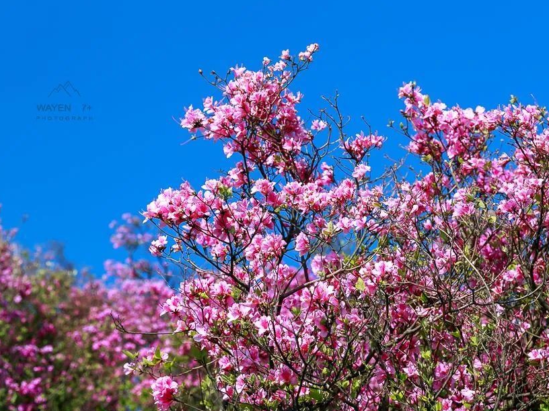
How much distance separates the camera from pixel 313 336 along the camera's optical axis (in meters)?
4.28

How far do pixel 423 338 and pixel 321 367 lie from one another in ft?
2.45

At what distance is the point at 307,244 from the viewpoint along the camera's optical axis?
463 centimetres

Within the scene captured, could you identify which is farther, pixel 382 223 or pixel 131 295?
pixel 131 295

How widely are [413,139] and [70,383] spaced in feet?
35.5

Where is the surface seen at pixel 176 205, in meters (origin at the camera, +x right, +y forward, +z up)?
(-0.66, 4.36, 0.00)

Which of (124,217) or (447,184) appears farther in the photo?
(124,217)

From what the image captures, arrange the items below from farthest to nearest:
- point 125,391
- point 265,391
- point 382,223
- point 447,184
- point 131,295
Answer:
point 131,295, point 125,391, point 447,184, point 382,223, point 265,391

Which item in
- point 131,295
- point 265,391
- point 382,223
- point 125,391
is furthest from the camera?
point 131,295

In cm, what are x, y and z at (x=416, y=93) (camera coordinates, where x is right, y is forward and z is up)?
(134, 613, 106)

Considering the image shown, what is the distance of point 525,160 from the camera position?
5.68 m

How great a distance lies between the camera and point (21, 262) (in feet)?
51.0

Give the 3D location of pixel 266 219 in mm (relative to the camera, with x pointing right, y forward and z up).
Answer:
(-57, 4769, -106)

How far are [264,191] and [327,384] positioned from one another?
1496 millimetres

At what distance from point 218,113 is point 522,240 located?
8.25 feet

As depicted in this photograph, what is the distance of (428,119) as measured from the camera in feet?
20.0

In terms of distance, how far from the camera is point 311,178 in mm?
5375

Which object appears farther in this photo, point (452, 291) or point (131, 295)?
point (131, 295)

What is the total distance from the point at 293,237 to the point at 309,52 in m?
1.62

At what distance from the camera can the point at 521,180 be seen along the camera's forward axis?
523 centimetres

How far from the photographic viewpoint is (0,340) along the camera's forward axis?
1274 centimetres

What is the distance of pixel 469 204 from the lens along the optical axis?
4.96 m

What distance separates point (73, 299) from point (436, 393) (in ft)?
48.3
